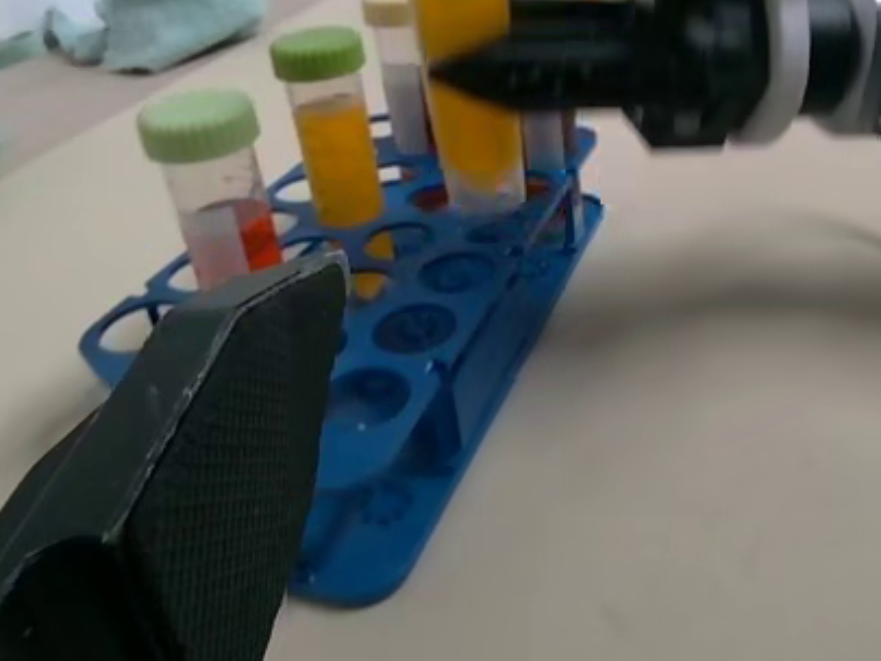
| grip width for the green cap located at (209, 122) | 3.4cm. |
